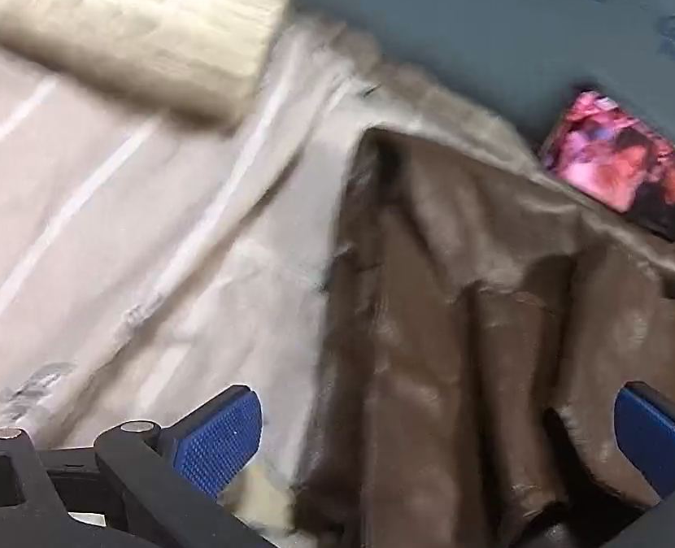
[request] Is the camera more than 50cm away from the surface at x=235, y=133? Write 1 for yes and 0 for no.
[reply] 0
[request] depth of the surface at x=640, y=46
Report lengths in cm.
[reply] It's about 36.9cm away.
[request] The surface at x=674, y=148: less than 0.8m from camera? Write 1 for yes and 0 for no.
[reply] 1
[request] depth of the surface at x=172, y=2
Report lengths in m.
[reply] About 0.232m.
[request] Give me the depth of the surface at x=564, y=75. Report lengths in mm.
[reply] Approximately 391mm.
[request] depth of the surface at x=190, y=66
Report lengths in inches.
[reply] It's roughly 9.2in from the lens.
